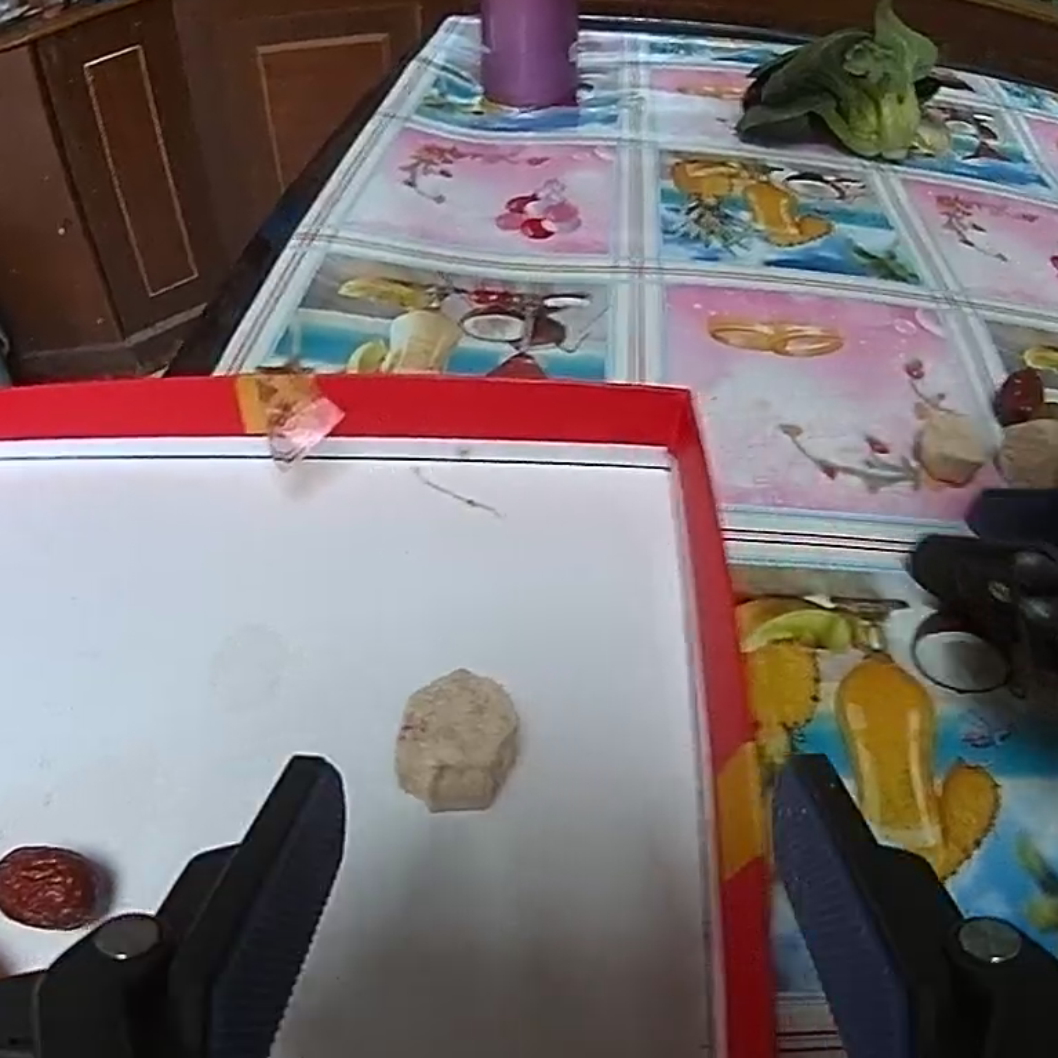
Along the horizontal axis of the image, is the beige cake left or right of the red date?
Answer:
right
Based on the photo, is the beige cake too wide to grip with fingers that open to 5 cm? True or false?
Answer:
false
